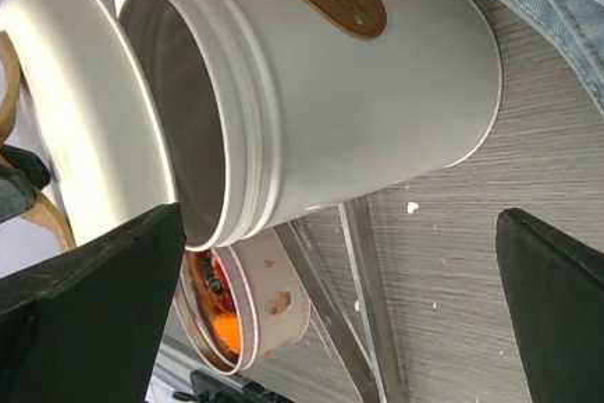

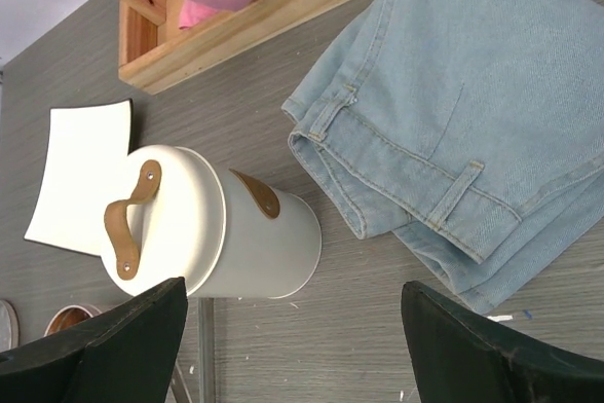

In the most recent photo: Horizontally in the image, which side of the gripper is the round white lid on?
Left.
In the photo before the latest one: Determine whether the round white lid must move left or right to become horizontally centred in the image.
Right.
